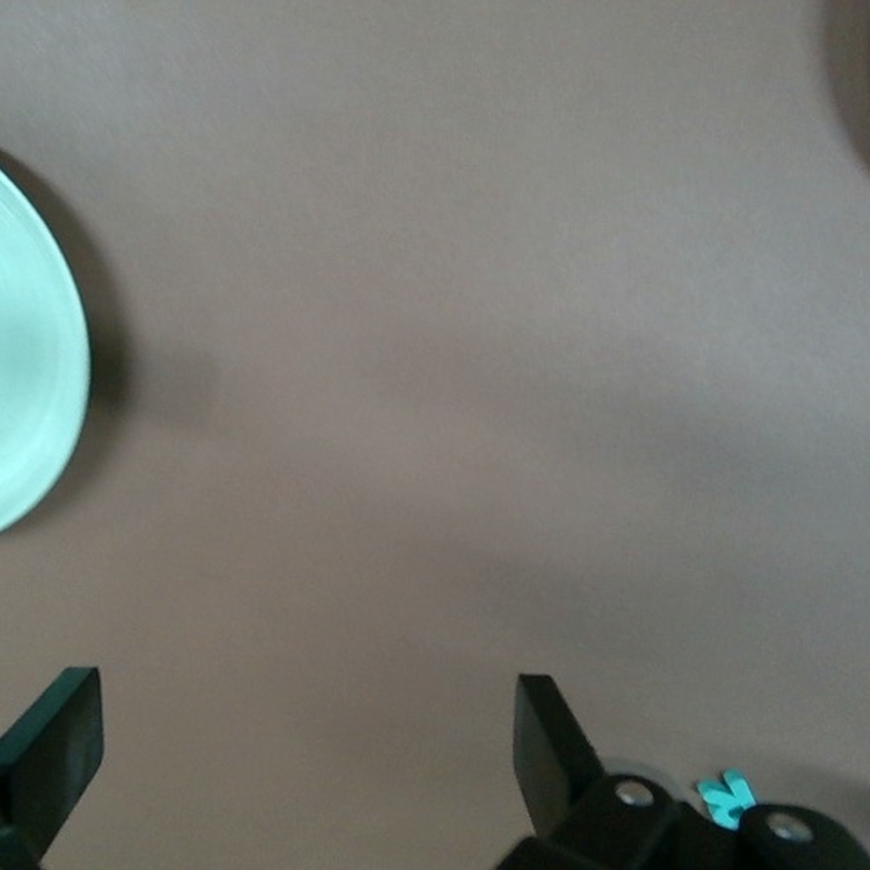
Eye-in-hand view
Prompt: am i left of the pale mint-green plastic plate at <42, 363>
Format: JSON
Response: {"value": false}

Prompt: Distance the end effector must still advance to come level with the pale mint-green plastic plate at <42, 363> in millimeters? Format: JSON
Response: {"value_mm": 161}

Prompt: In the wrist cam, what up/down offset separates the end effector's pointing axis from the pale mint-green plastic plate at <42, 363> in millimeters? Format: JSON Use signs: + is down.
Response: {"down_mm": -84}

